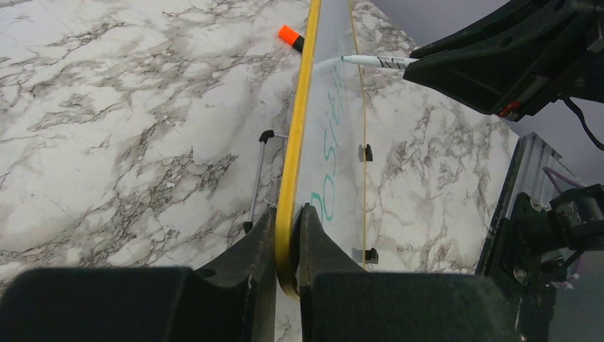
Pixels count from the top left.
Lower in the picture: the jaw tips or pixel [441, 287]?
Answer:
Pixel [441, 287]
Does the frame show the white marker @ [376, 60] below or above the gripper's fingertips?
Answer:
Above
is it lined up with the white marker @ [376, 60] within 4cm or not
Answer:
No
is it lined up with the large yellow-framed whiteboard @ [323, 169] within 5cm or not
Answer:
Yes
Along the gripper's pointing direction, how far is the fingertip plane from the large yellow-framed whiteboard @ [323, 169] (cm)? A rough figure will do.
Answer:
4
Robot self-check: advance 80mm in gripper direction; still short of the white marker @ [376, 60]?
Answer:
Yes
